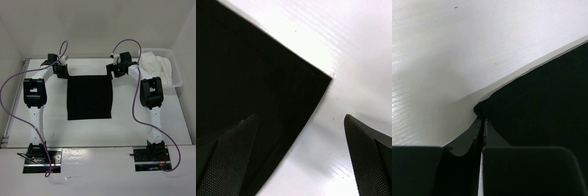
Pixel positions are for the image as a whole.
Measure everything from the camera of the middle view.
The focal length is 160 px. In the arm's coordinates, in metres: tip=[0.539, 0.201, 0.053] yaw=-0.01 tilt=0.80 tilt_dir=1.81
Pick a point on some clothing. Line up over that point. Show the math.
Clothing: pixel (233, 73)
Spot straight below the gripper: (308, 111)
Gap right in the picture ~ -0.096 m
Gap up in the picture ~ 0.043 m
Picture right, in the arm's axes = (cos(yaw), sin(yaw)) = (cos(-0.01), sin(-0.01)) = (1.000, -0.010)
Picture up, in the arm's axes = (-sin(yaw), cos(yaw)) = (0.010, 1.000)
Move = gap right * picture right + gap up * picture up = -0.096 * (1.000, -0.010) + 0.043 * (0.010, 1.000) = (-0.096, 0.044) m
Goal = tip + move = (0.539, 0.201) + (-0.096, 0.044) = (0.443, 0.245) m
Distance to move = sqrt((-0.096)**2 + 0.044**2) = 0.106 m
Lined up already (within 0.02 m)? 0.106 >= 0.02, so no
